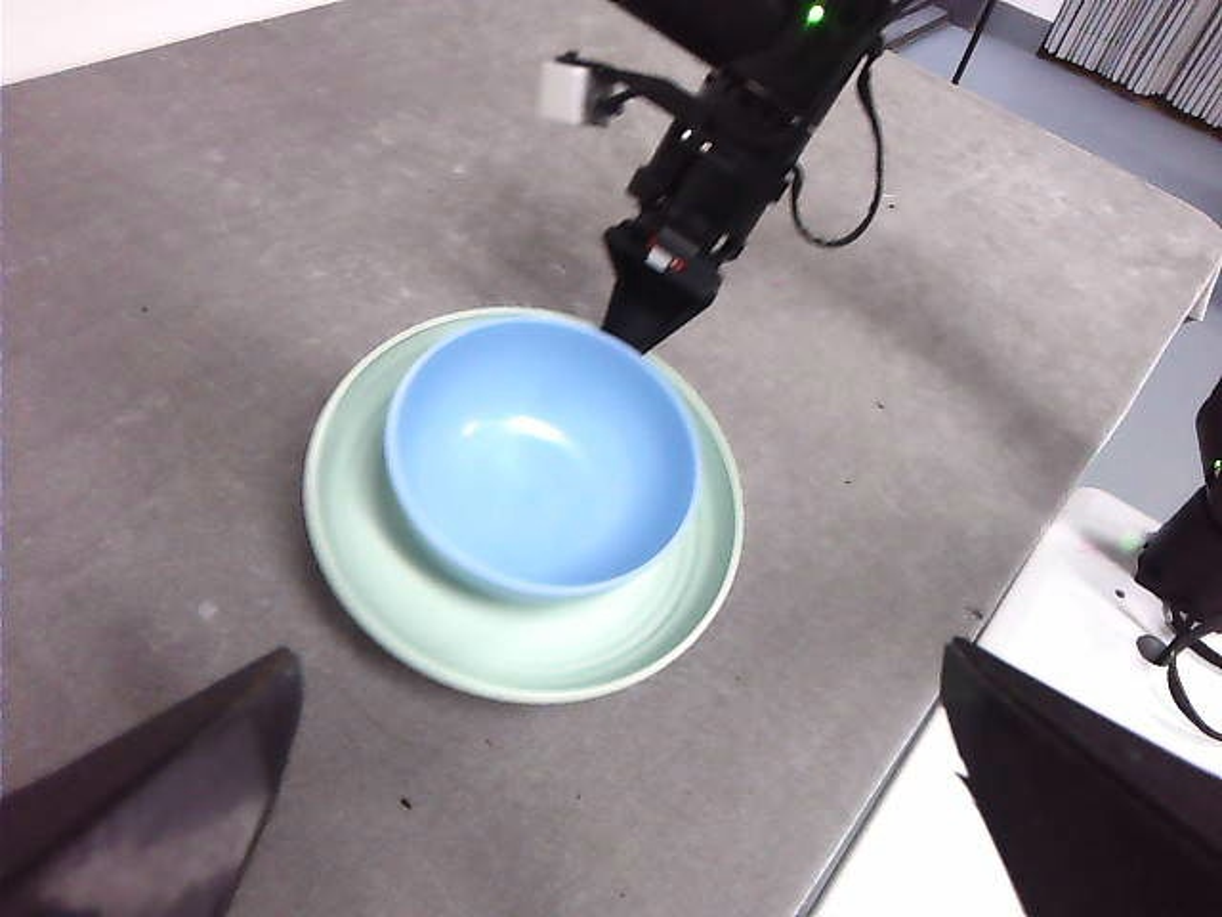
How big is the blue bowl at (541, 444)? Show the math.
True size: about 14.5 cm
Edges: (477, 327), (607, 586)
Size in pixels = sqrt((607 - 477)^2 + (586 - 327)^2) = 290 px
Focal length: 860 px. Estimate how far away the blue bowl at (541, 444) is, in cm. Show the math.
Depth = focal length * true size / size in pixels = 860 * 14.5 / 290 = 43.0 cm
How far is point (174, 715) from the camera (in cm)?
10.0
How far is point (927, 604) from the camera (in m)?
0.49
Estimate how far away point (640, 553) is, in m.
0.42
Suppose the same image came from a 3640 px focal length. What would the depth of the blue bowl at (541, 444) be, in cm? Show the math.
Depth = focal length * true size / size in pixels = 3640 * 14.5 / 290 = 182.0 cm
